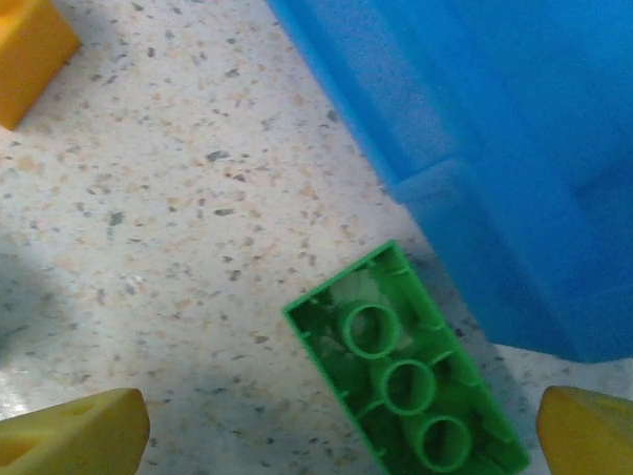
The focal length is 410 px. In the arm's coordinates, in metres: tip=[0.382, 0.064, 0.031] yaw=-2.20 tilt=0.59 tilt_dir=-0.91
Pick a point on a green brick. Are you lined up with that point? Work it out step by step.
Green brick: at (407, 385)
Spot straight below the gripper: (330, 393)
Error right in the picture ≈ 0.022 m
Error up in the picture ≈ 0.001 m
Picture right, in the arm's axes = (cos(yaw), sin(yaw)) = (cos(-2.20), sin(-2.20)) = (-0.589, -0.808)
Picture up, in the arm's axes = (-sin(yaw), cos(yaw)) = (0.808, -0.589)
Move = error right * picture right + error up * picture up = 0.022 * (-0.589, -0.808) + 0.001 * (0.808, -0.589) = (-0.012, -0.018) m
Target = tip + move = (0.382, 0.064) + (-0.012, -0.018) = (0.370, 0.046) m
Length of the move = sqrt((-0.012)^2 + (-0.018)^2) = 0.022 m
Lined up (within 0.02 m)? 0.022 >= 0.02, so no
